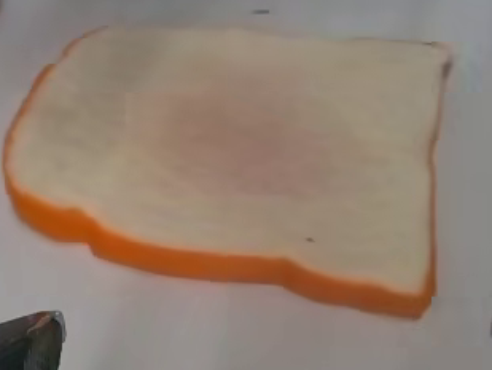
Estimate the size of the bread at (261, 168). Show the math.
Physical size ≈ 13.5 cm
Endpoints: (4, 150), (434, 181)
Size in the image = √((434 − 4)² + (181 − 150)²) = 431 px
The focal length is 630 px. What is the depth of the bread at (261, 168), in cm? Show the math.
Depth = focal length × physical size / size in the image = 630 × 13.5 / 431 = 19.7 cm
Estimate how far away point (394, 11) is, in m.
0.251
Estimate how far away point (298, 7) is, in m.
0.256
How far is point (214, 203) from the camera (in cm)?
18.9
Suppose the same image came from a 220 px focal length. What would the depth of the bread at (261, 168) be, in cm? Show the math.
Depth = focal length × physical size / size in the image = 220 × 13.5 / 431 = 6.9 cm
